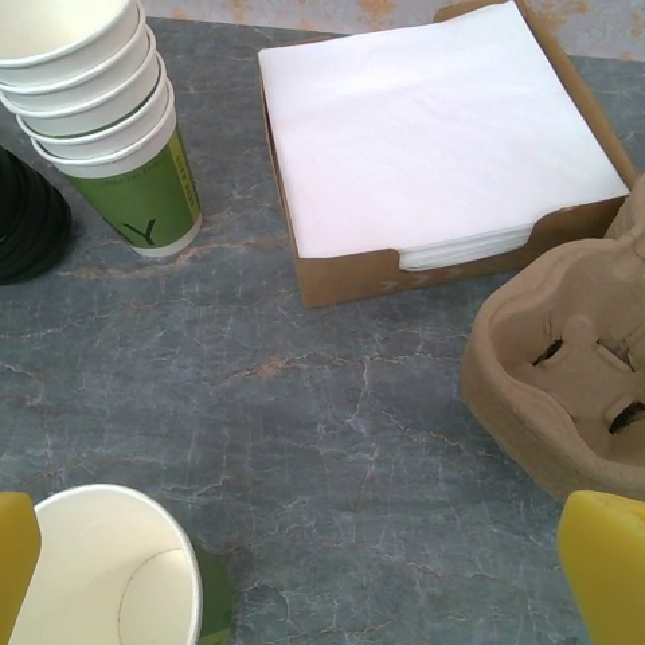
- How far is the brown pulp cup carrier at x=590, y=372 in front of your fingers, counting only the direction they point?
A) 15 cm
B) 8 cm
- A
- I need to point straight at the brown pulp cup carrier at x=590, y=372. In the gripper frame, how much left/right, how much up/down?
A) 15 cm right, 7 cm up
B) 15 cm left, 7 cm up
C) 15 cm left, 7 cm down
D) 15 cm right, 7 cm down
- D
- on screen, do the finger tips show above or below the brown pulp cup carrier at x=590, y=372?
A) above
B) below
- B
